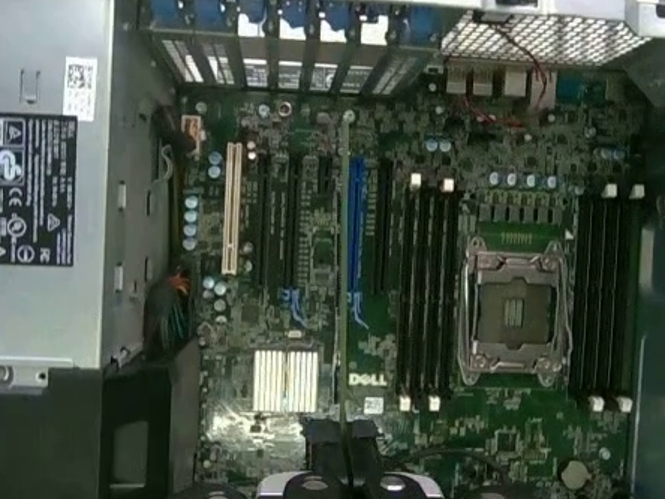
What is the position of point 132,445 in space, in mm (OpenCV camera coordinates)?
(-92, 90, 266)

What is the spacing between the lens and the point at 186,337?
1.198 feet

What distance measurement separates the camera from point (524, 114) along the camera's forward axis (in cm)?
41.3

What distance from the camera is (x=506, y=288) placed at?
41.2 centimetres

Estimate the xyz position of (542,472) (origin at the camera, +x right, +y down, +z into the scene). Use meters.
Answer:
(0.150, 0.159, 0.421)

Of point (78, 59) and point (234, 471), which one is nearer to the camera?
point (78, 59)

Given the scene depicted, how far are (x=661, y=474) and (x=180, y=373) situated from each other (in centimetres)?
32.0

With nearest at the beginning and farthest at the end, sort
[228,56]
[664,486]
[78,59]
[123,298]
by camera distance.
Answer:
[78,59], [123,298], [228,56], [664,486]

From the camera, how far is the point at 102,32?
24.7cm

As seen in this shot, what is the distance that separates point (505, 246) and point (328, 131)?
14.6 centimetres

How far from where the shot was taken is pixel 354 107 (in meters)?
0.40

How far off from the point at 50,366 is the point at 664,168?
1.281 ft

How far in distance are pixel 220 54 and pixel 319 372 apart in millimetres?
213

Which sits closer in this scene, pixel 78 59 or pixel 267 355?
pixel 78 59

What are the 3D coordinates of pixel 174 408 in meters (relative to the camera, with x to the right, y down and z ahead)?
(-0.079, 0.080, 0.292)

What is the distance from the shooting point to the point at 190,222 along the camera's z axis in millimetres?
387

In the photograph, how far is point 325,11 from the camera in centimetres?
28.2

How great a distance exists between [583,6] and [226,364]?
0.29 metres

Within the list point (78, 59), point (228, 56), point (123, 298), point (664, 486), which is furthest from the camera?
point (664, 486)

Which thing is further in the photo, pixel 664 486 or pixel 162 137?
pixel 664 486

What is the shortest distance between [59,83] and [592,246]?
0.35 meters

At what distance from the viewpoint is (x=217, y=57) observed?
12.90 inches

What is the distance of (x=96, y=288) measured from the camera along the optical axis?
0.817 feet
